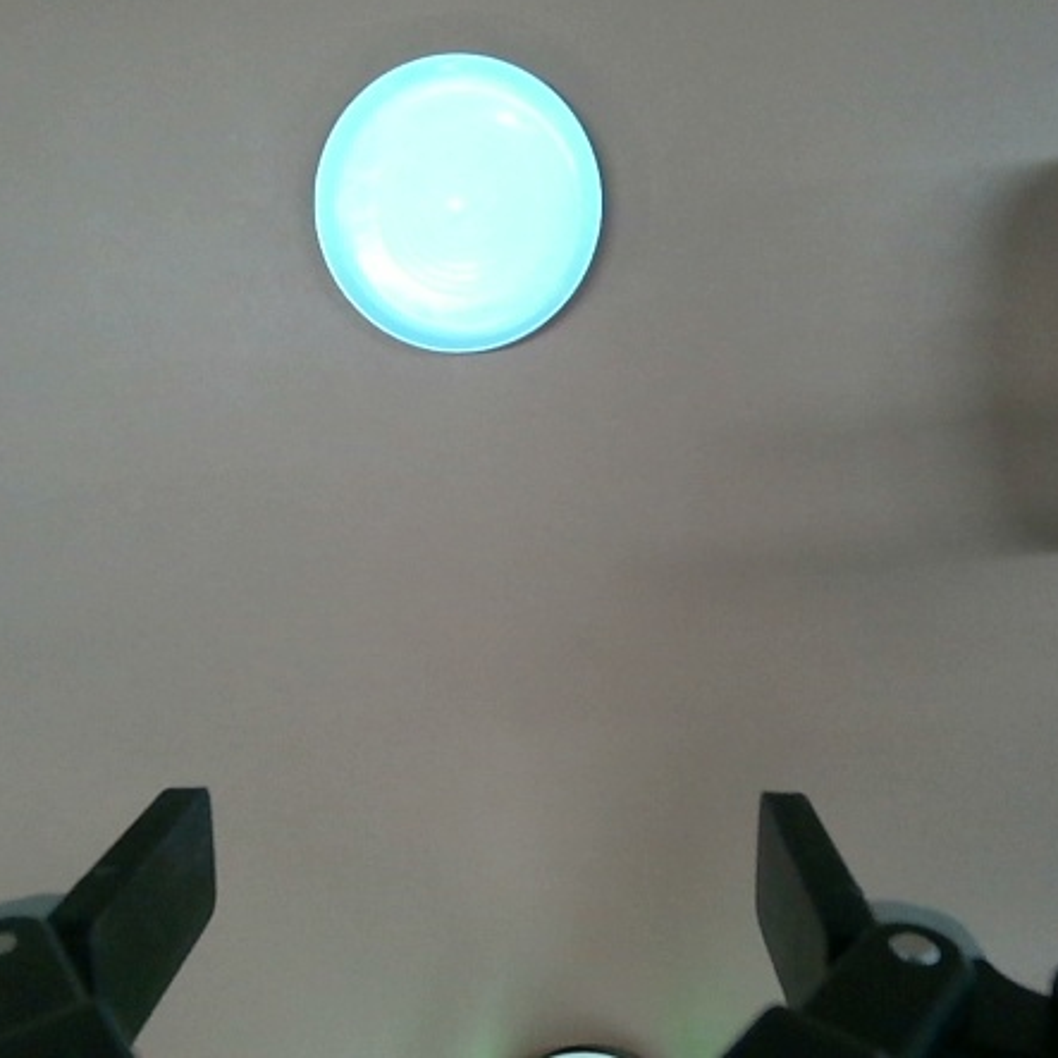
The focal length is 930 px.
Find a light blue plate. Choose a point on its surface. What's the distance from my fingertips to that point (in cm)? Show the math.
Where the fingertips would meet: pixel (484, 845), depth ≈ 16.4 cm
Light blue plate: pixel (457, 173), depth ≈ 59.8 cm
Ahead = object depth − fingertip depth = 59.8 − 16.4 = 43.4 cm
Right of the fingertips ≈ -4.5 cm
Down from the fingertips ≈ -27.0 cm
Distance = √(ahead² + right² + down²) = √(43.4² + (-4.5)² + (-27.0)²) = 51.3 cm
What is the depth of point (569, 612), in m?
0.651
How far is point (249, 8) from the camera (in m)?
0.594
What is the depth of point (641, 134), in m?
0.596
